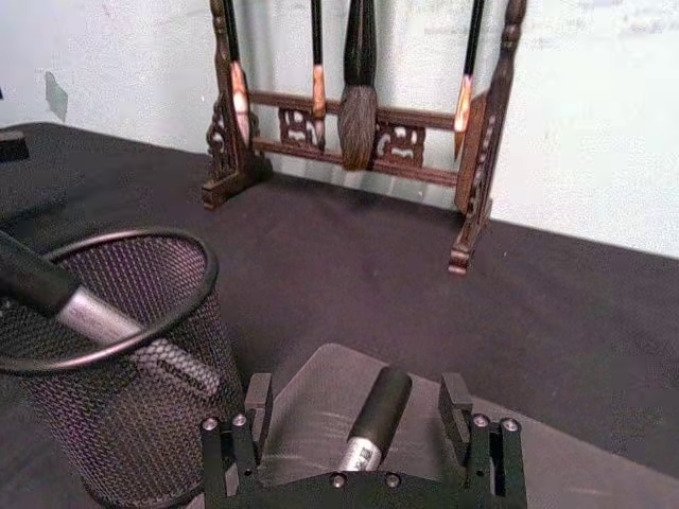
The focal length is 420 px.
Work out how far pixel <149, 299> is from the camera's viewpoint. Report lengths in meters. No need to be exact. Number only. 0.22
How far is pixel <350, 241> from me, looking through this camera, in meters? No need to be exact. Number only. 0.36
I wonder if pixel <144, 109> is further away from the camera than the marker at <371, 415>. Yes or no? yes
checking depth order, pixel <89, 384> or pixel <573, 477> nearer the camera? pixel <89, 384>
